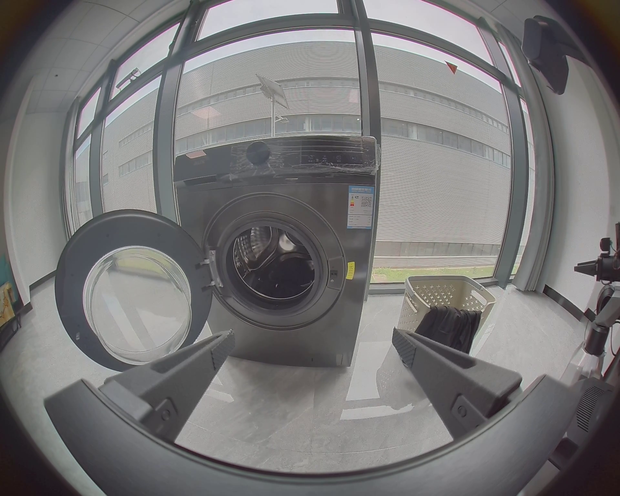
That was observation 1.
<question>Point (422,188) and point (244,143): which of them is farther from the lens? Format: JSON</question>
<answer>{"value": "point (422,188)"}</answer>
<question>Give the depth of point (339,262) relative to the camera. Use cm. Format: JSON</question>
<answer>{"value_cm": 46.7}</answer>
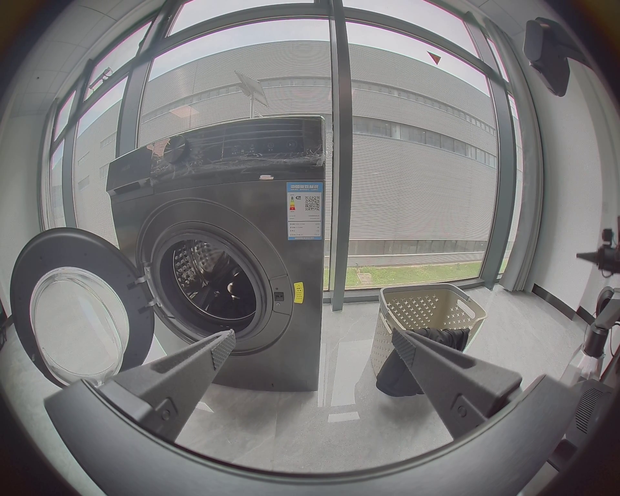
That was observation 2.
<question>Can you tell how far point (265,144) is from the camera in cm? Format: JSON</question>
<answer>{"value_cm": 26.6}</answer>
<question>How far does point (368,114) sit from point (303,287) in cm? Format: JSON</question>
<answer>{"value_cm": 98.6}</answer>
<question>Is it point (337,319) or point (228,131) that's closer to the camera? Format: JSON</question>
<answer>{"value": "point (228,131)"}</answer>
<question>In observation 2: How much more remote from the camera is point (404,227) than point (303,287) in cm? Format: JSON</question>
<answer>{"value_cm": 62.8}</answer>
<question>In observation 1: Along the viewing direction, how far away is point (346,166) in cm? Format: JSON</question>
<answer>{"value_cm": 37.5}</answer>
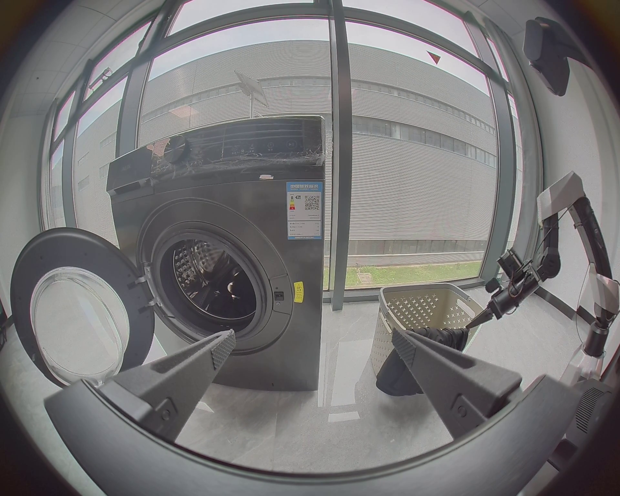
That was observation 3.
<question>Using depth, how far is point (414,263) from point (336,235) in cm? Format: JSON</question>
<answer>{"value_cm": 68.1}</answer>
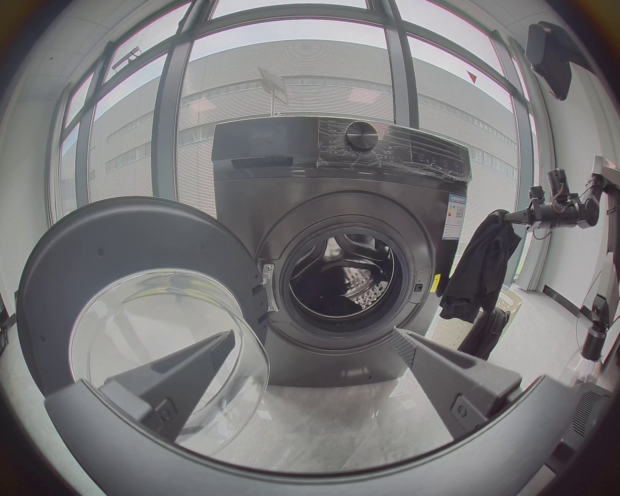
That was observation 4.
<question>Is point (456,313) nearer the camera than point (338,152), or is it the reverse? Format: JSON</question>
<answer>{"value": "point (338,152)"}</answer>
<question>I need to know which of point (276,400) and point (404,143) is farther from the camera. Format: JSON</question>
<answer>{"value": "point (276,400)"}</answer>
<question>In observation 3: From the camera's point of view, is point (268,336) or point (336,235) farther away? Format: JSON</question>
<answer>{"value": "point (336,235)"}</answer>
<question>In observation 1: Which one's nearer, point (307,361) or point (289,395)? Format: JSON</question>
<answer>{"value": "point (289,395)"}</answer>
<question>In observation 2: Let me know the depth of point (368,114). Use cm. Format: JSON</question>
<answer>{"value_cm": 75.6}</answer>
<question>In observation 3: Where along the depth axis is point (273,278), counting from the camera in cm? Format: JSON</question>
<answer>{"value_cm": 36.4}</answer>
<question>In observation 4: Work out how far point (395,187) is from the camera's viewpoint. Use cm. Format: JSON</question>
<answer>{"value_cm": 30.6}</answer>
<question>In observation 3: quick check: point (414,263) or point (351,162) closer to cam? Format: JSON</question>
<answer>{"value": "point (351,162)"}</answer>
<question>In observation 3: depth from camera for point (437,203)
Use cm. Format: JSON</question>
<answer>{"value_cm": 94.8}</answer>
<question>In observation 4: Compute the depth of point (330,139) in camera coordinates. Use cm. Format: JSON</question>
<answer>{"value_cm": 27.7}</answer>
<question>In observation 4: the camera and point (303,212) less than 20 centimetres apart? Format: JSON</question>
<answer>{"value": false}</answer>
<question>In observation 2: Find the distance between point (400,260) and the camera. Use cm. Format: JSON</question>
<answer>{"value_cm": 106.9}</answer>
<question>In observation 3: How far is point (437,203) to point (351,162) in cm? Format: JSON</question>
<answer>{"value_cm": 70.1}</answer>
